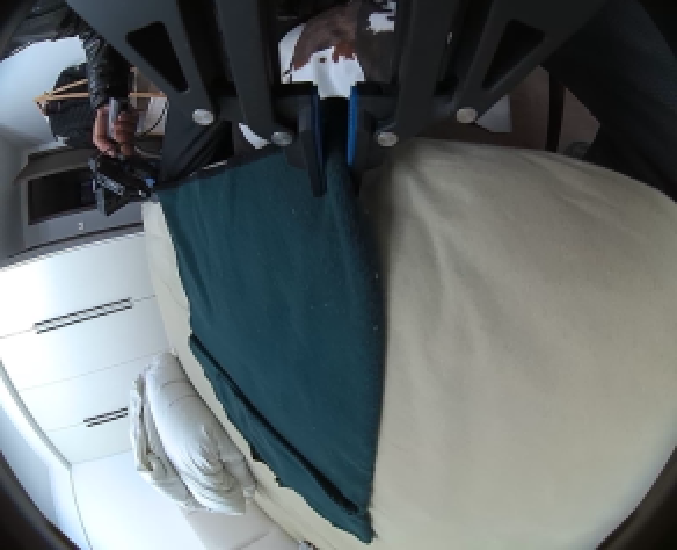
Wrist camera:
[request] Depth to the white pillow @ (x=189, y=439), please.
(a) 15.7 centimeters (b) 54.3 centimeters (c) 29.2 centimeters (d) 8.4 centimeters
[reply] b
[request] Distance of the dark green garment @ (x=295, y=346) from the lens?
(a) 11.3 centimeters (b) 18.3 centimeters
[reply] b
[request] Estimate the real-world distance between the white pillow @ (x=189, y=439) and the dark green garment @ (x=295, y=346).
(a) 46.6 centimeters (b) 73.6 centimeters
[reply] b
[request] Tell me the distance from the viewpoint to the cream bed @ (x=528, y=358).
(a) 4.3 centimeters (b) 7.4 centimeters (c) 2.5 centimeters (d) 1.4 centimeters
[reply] b
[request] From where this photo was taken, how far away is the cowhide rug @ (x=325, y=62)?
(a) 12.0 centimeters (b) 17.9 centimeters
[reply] b
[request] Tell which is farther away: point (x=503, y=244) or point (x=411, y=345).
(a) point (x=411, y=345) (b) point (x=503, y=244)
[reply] a
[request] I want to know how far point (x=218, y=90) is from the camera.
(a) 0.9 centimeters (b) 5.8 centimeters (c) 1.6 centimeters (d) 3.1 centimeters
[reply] b
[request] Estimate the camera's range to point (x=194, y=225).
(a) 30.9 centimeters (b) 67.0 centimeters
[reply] a
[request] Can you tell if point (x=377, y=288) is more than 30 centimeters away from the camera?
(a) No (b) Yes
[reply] a
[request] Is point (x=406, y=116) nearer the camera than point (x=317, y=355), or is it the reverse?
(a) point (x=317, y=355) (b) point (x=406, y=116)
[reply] b
